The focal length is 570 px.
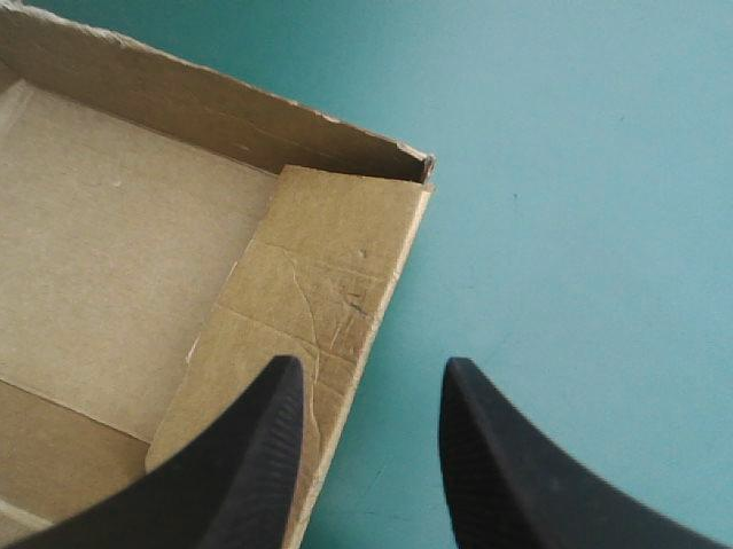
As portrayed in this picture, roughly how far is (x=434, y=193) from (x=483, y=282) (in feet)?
0.215

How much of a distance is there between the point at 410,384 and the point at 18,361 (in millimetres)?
236

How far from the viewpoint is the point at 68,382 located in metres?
0.344

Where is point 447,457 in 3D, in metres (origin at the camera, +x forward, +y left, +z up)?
(0.113, -0.016, -0.036)

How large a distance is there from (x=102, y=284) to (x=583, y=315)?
29.6 centimetres

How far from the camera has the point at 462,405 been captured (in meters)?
0.100

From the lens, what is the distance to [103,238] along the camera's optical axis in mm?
360

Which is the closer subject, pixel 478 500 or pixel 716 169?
pixel 478 500

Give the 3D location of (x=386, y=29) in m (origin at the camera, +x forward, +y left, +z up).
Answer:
(0.387, -0.013, 0.170)

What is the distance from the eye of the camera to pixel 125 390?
0.342m

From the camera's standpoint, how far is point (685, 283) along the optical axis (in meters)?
0.349

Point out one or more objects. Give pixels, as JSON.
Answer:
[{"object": "box", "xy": [330, 288]}]

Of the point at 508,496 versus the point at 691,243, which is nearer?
the point at 508,496

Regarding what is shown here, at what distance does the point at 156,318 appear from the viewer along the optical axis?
35.0cm

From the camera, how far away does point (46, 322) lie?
351mm

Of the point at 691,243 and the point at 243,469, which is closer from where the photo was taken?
the point at 243,469

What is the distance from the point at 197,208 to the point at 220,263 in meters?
0.040

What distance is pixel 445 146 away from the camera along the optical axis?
0.370 metres
